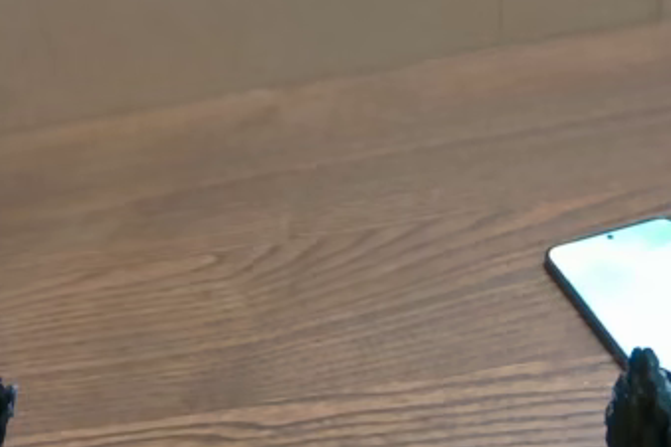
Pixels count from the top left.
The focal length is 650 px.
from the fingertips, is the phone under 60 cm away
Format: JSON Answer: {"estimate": true}
